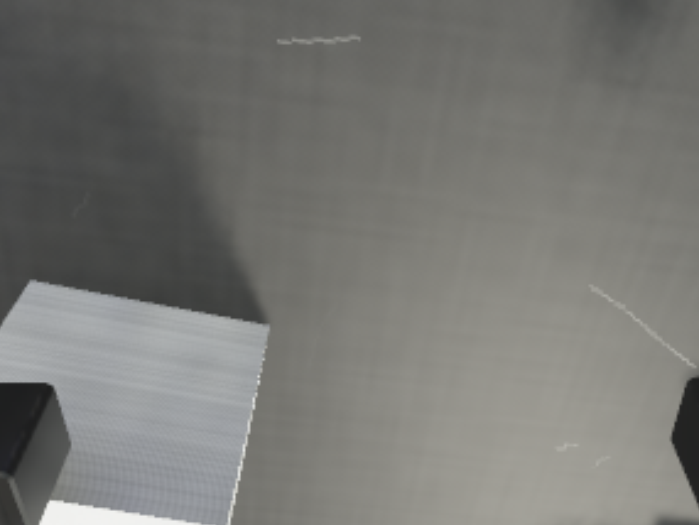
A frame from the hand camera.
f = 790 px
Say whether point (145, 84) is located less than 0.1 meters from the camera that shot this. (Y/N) N
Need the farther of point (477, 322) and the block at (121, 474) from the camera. Point (477, 322)
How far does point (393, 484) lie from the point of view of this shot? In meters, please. Roughly 0.206 meters
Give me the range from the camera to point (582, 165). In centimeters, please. Roughly 15.0 centimeters
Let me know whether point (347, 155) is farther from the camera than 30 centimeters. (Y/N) N
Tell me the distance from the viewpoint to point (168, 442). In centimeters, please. Roughly 14.7 centimeters
